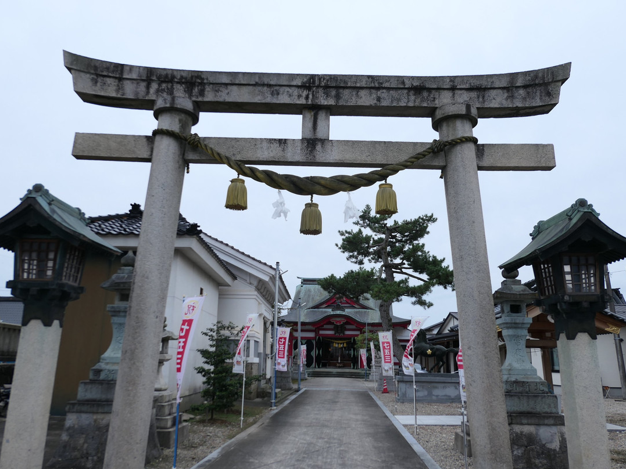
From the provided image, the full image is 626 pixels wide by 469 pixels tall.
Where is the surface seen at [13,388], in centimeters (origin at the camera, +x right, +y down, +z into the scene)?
(-297, 153, 404)

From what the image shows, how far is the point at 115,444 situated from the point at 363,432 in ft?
26.3

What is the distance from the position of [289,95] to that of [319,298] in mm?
42432

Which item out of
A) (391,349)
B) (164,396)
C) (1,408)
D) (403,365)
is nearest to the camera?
(164,396)

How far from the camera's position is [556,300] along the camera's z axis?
4.67m

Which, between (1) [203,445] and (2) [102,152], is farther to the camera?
(1) [203,445]

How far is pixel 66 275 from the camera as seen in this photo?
446 centimetres

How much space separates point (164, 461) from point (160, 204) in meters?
5.08

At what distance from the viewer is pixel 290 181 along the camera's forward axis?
15.9 feet

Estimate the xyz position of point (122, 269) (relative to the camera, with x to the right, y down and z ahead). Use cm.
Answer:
(-378, 69, 807)

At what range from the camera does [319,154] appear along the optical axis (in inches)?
202

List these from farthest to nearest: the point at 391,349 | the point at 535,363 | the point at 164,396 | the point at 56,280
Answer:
the point at 535,363 → the point at 391,349 → the point at 164,396 → the point at 56,280

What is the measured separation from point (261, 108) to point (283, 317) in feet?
121

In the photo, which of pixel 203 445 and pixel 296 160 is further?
pixel 203 445

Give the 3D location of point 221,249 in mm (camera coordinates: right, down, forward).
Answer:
(-4196, 703, 18581)

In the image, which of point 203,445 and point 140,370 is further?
point 203,445

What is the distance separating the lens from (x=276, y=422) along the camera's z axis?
12.0 meters

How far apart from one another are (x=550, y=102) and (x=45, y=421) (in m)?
6.74

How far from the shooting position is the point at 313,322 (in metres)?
39.1

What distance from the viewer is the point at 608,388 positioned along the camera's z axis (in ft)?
62.7

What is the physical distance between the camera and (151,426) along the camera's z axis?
733 centimetres

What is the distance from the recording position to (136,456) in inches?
165

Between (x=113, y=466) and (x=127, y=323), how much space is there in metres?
1.41
